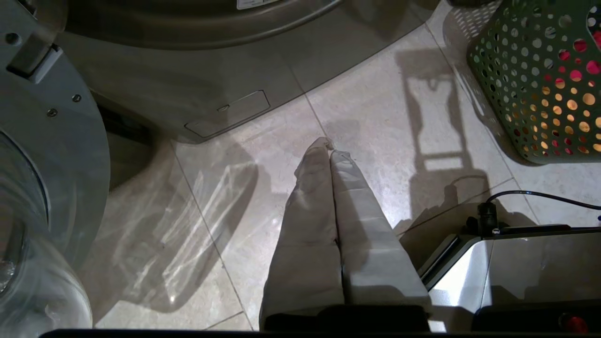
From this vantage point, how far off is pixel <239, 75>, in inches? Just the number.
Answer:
19.9
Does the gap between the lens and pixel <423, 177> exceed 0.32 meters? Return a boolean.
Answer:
True
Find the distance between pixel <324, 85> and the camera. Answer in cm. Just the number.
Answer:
73.5
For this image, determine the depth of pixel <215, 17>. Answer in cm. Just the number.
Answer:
39.4
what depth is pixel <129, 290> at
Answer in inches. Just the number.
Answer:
27.8
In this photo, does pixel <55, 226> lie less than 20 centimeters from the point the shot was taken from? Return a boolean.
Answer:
False
